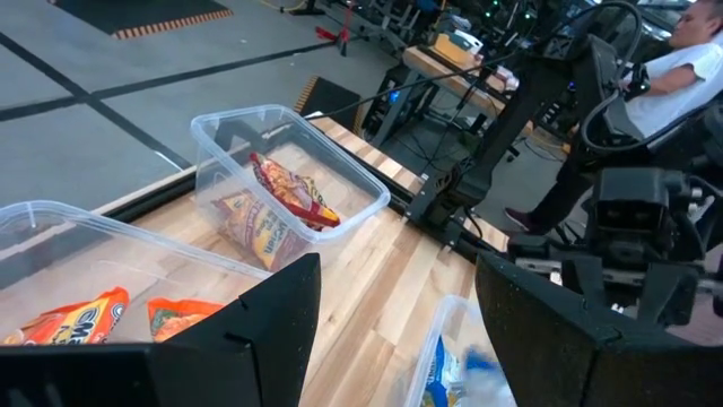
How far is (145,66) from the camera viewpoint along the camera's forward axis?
2.21 meters

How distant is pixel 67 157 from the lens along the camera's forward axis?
1502 millimetres

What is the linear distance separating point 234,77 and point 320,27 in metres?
1.95

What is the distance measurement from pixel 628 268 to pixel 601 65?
311 mm

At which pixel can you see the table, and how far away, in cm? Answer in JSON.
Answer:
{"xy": [384, 271], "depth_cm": 65.8}

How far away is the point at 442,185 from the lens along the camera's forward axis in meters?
0.75

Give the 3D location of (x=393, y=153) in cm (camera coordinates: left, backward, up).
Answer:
(-19.2, -244.5, 35.6)

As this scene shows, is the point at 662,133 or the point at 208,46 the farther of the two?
the point at 208,46

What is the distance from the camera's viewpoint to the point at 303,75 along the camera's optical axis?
10.124 ft

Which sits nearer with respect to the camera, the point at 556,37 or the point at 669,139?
the point at 669,139

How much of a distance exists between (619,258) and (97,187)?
1.75 metres

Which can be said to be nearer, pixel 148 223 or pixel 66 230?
pixel 66 230

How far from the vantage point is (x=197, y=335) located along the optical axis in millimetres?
61

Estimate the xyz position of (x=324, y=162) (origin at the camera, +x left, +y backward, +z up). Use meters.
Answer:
(0.068, -0.622, 0.075)

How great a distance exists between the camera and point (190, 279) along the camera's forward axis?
14.64 inches

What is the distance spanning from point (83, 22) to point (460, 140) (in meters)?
2.72

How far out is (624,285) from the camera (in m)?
0.31

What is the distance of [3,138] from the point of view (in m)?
1.45
